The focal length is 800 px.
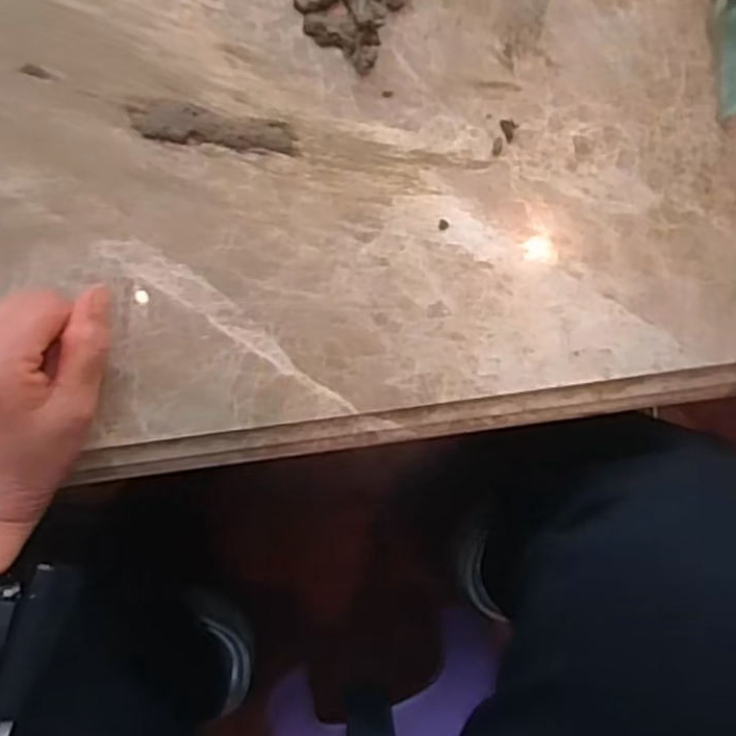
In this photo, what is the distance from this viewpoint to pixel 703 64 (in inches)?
15.53

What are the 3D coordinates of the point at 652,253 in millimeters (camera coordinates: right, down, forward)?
(145, -59, 402)

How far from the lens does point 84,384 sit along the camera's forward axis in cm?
37.5

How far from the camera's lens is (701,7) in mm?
391

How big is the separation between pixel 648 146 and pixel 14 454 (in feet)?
1.10

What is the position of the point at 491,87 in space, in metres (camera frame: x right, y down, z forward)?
(0.063, -0.142, 0.396)

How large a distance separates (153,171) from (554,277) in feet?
0.69

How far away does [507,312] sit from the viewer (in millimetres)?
403

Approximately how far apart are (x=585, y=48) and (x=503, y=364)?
0.17 metres

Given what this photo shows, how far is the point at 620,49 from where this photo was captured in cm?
39.5

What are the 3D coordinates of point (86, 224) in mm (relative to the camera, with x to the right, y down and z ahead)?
(-141, -72, 400)

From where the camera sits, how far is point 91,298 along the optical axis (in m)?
0.37

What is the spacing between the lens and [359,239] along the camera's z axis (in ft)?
1.31

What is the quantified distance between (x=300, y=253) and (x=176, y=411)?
102 mm

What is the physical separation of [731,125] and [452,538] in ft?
1.55

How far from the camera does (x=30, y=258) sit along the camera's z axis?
397 mm

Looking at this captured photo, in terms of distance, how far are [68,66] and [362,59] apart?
0.484 feet

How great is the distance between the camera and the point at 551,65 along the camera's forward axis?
395mm
